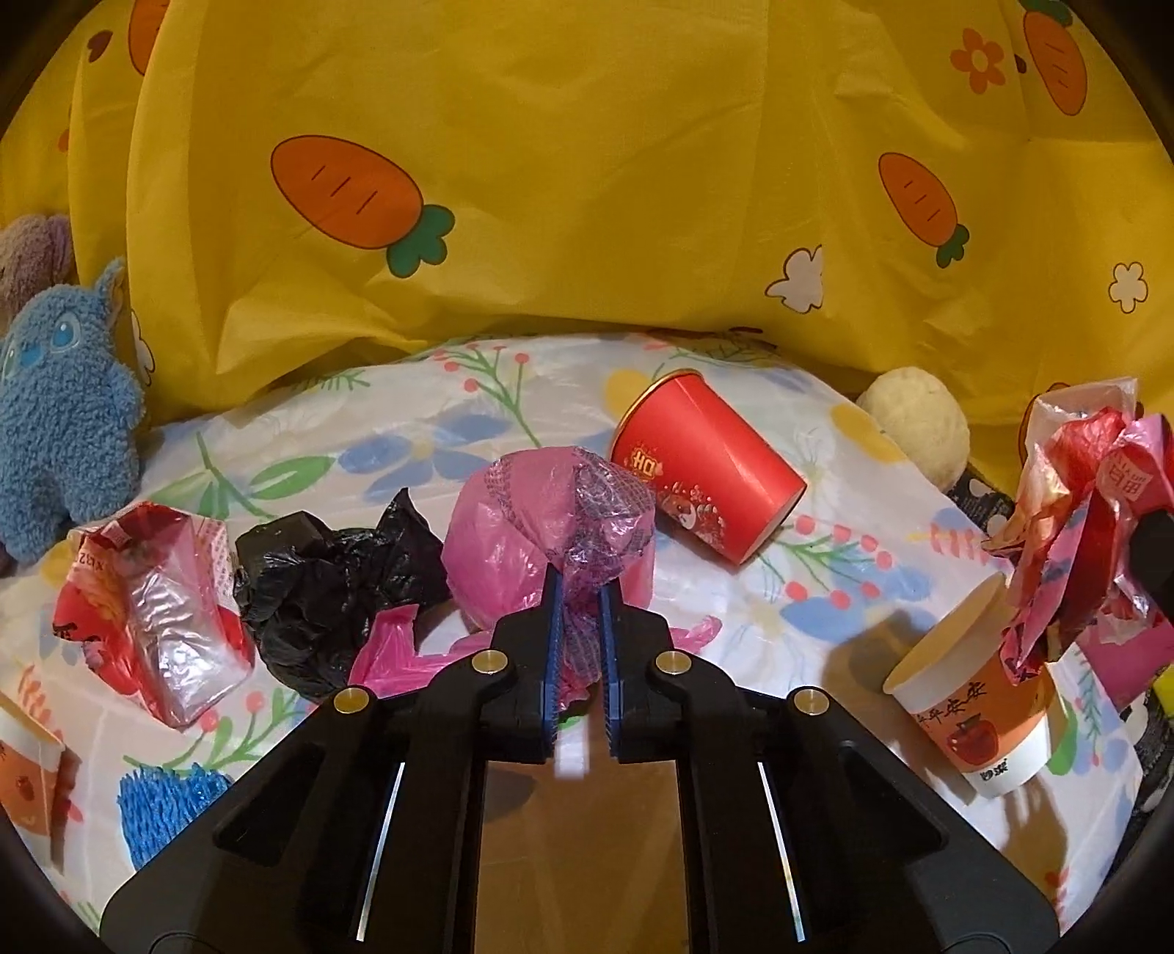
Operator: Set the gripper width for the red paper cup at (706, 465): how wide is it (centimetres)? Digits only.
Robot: 5.8
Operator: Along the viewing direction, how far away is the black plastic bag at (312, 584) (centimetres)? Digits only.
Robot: 10.8
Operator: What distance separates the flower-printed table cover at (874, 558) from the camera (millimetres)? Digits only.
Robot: 211
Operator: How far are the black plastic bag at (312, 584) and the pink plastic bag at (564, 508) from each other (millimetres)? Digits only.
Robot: 77
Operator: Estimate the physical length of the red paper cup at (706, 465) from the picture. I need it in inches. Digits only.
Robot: 3.5
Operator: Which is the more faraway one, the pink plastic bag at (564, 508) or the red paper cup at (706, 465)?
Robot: red paper cup
